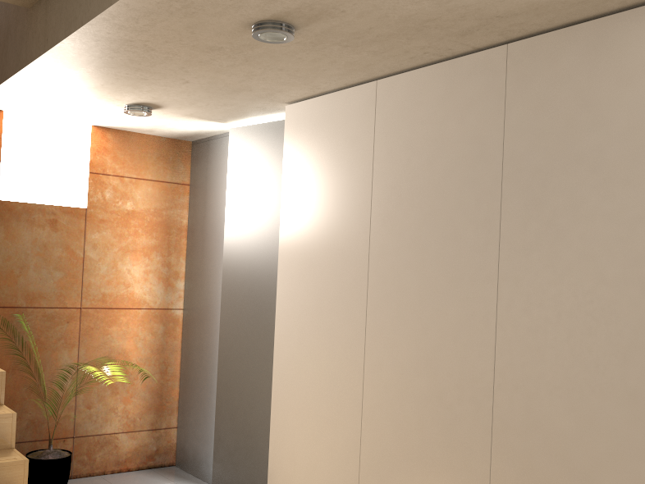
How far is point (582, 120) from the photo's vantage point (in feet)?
8.97

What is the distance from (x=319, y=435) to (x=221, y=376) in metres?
1.23

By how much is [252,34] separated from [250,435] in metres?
2.67

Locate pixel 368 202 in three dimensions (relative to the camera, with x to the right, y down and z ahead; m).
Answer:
(0.23, -0.20, 3.66)

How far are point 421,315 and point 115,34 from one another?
1836 millimetres

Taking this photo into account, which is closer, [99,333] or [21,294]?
[21,294]

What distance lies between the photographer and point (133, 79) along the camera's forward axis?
12.9 ft

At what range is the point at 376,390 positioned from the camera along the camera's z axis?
3.52 metres

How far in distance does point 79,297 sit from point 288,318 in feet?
6.02

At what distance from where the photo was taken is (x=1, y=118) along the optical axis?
15.8 feet

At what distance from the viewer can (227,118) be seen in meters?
4.79

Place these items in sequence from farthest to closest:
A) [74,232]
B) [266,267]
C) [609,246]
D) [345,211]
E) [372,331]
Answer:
[74,232] > [266,267] > [345,211] > [372,331] > [609,246]

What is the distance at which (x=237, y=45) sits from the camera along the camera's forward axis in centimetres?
325

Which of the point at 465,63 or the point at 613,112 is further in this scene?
the point at 465,63

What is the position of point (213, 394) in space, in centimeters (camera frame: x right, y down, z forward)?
(-78, 109, 518)

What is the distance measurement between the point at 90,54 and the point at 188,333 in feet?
8.55

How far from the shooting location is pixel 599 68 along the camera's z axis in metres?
2.69

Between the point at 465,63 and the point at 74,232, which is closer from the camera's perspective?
the point at 465,63

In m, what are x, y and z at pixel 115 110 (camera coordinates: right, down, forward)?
(-1.34, -0.85, 4.69)

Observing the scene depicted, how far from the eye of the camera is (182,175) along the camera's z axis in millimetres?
5646

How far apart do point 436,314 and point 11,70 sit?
8.64 ft

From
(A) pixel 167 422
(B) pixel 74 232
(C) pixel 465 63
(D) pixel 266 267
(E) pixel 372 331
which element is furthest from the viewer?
(A) pixel 167 422

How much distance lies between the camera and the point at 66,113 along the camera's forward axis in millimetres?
4857
